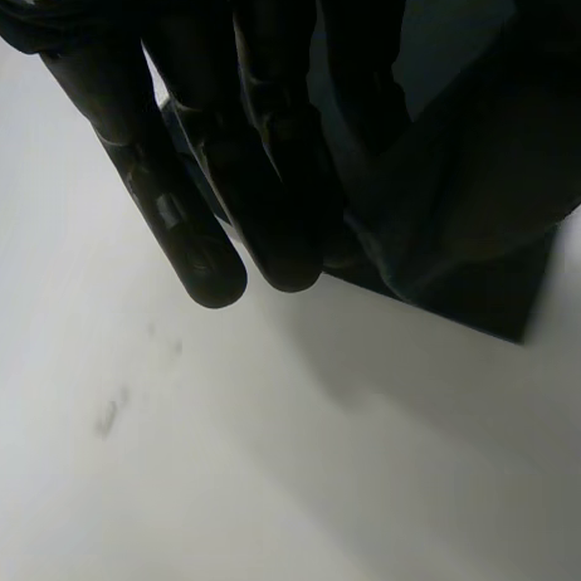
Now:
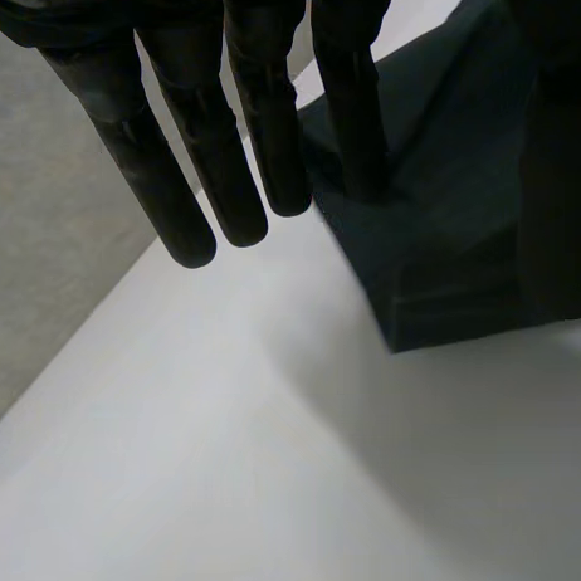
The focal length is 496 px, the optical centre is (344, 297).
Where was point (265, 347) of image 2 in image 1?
[11, 201]
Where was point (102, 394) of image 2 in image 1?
out of view
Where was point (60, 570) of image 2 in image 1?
out of view
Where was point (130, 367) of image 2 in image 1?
out of view
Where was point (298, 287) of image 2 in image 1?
[28, 157]
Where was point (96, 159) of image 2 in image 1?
out of view
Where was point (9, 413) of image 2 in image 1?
out of view
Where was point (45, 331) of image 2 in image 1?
out of view
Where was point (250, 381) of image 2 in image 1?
[4, 224]
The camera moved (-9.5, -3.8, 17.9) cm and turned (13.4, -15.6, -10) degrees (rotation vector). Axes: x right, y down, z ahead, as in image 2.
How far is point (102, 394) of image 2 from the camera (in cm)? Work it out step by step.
Match in image 1: out of view, so can't triangulate
Depth by eye ~ 37.2 cm
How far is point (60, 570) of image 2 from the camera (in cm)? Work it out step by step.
Match in image 1: out of view, so can't triangulate
Depth by eye ~ 26.4 cm
